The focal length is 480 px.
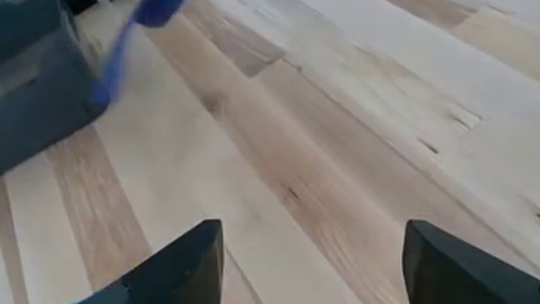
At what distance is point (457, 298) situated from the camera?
81 millimetres

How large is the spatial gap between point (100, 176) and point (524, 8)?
1.152ft

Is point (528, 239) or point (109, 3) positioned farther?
point (109, 3)

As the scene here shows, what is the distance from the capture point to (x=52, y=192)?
39.7 cm

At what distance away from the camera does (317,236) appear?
28.9 centimetres

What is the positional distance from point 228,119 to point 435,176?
16.7cm

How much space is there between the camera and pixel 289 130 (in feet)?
1.16

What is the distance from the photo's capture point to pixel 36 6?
492mm

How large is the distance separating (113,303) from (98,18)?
0.56 m

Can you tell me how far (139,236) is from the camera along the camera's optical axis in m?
0.34

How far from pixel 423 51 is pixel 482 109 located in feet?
0.24

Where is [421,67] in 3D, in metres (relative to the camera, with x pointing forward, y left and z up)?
(0.349, -0.110, 0.061)

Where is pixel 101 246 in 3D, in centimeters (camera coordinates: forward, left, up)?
(34.2, 12.0, -6.8)

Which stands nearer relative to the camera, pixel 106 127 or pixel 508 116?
pixel 508 116

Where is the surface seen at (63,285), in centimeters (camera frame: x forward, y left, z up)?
(33.1, 14.4, -9.3)

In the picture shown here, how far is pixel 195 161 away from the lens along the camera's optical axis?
365 millimetres

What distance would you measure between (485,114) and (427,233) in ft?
0.78

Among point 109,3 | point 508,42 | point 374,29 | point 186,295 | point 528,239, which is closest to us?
point 186,295

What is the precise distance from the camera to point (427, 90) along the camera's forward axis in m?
0.33

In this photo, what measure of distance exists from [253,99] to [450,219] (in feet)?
0.60

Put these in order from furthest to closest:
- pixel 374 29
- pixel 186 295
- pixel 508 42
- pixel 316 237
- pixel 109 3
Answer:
pixel 109 3 > pixel 374 29 > pixel 508 42 > pixel 316 237 > pixel 186 295

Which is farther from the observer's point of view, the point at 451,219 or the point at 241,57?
the point at 241,57

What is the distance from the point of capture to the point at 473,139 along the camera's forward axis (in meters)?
0.30
